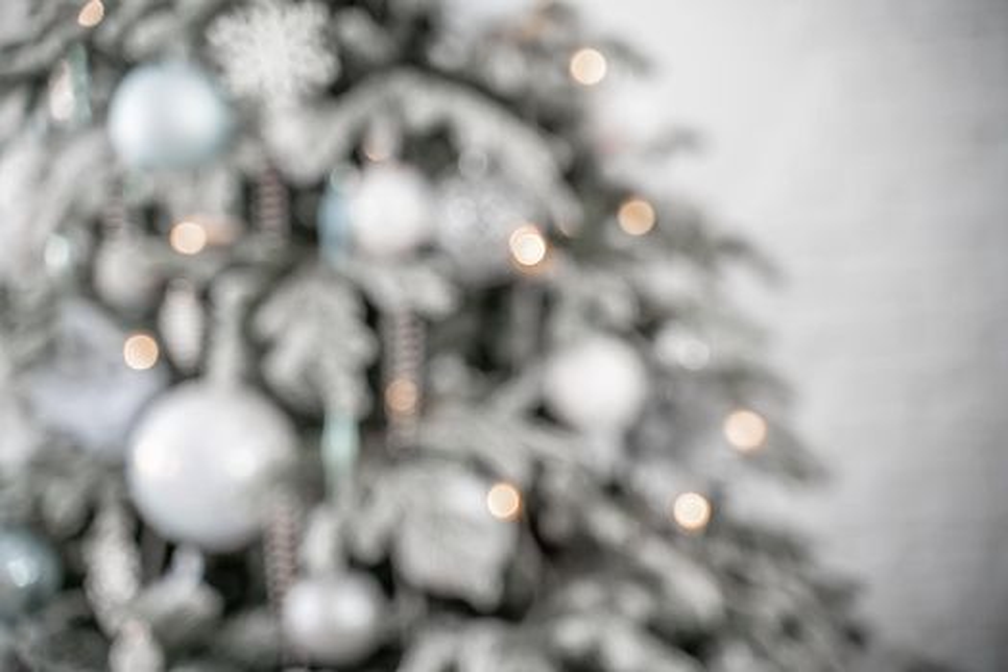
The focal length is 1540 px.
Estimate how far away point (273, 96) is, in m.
0.934
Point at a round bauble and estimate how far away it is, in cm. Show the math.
Pixel: (208, 463)
Edge pixels: (166, 536), (250, 390)
Span in the image = √((250 - 166)² + (536 - 390)²) = 168 px
Real span ≈ 10.1 cm
Distance from the camera = focal length · real span / span in the image = 1540 · 10.1 / 168 = 92.6 cm
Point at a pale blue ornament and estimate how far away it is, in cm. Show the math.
Pixel: (168, 118)
Edge pixels: (108, 118), (231, 116)
Span in the image = √((231 - 108)² + (118 - 116)²) = 123 px
Real span ≈ 7.4 cm
Distance from the camera = focal length · real span / span in the image = 1540 · 7.4 / 123 = 92.7 cm
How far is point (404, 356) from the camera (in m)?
1.006
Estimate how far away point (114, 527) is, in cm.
98.6
